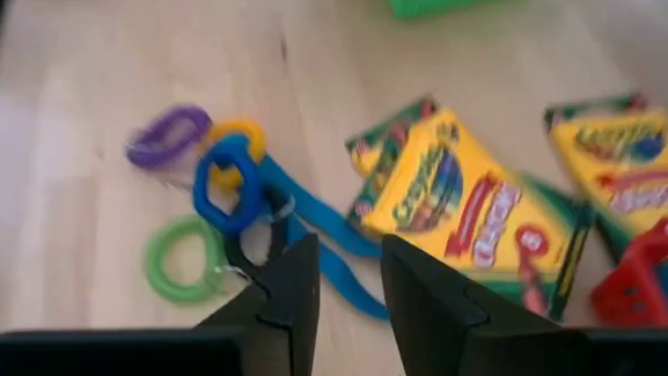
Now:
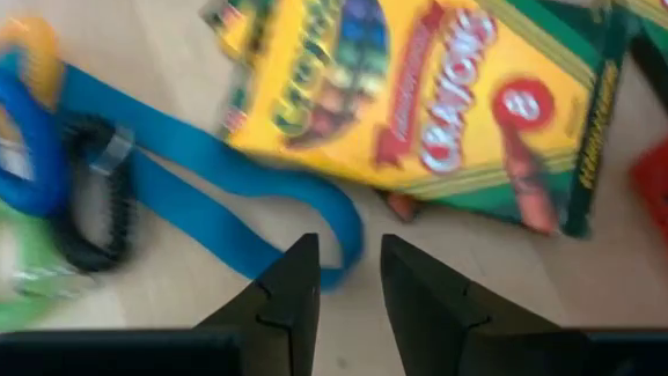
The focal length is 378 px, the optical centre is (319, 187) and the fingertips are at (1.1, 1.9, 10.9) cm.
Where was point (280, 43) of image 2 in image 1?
[401, 174]
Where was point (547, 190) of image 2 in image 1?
[539, 291]
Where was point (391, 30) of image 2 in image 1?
[464, 183]
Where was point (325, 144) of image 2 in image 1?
[418, 235]
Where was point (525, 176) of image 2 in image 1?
[528, 280]
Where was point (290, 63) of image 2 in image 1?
[407, 186]
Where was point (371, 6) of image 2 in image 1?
[455, 167]
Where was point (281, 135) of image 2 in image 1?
[394, 224]
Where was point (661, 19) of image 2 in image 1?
[609, 215]
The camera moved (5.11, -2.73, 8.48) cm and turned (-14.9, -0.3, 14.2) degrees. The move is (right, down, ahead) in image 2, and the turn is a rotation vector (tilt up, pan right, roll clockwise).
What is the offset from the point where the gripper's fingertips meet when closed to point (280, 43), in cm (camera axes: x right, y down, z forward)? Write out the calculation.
In image 1: (401, 174)
Lens distortion: small
With the camera's turn undone = (401, 174) rotated by (14.9, 0.3, -14.2) degrees = (389, 52)
Parallax in x = 389 - 280 = 109 px
Pixels from centre = 389 - 319 = 70 px
Depth = (focal length * move right - pixels from centre * move ahead) / parallax = (378 * 5.11 - 70 * 8.48) / 109 = (1931.58 - 593.6) / 109 = 1337.98 / 109 = 12.3 cm
Right of the camera = (x - centre x) * depth / focal length = (280 - 319) * 12.3 / 378 = -1.3 cm
Down from the camera = (y - centre y) * depth / focal length = (43 - 187) * 12.3 / 378 = -4.7 cm
From the fingertips = (right, down, depth) - fingertips = (-1.3, -4.7, 12.3) - (1.1, 1.9, 10.9) = (-2.4, -6.6, 1.4) cm
Between the fingers? no
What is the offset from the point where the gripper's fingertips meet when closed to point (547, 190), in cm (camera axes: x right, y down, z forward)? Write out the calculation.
In image 1: (539, 291)
Lens distortion: small
With the camera's turn undone = (539, 291) rotated by (14.9, 0.3, -14.2) degrees = (544, 135)
Parallax in y = 135 - 190 = -55 px
Pixels from centre = 135 - 187 = -52 px
Depth = (focal length * move down - pixels from centre * move ahead) / parallax = (378 * (-2.73) - (-52) * 8.48) / (-55) = (-1031.94 - (-440.96)) / (-55) = -590.98 / (-55) = 10.7 cm
Right of the camera = (x - centre x) * depth / focal length = (547 - 319) * 10.7 / 378 = 6.5 cm
Down from the camera = (y - centre y) * depth / focal length = (190 - 187) * 10.7 / 378 = 0.1 cm
From the fingertips = (right, down, depth) - fingertips = (6.5, 0.1, 10.7) - (1.1, 1.9, 10.9) = (5.4, -1.8, -0.2) cm
Between the fingers? no
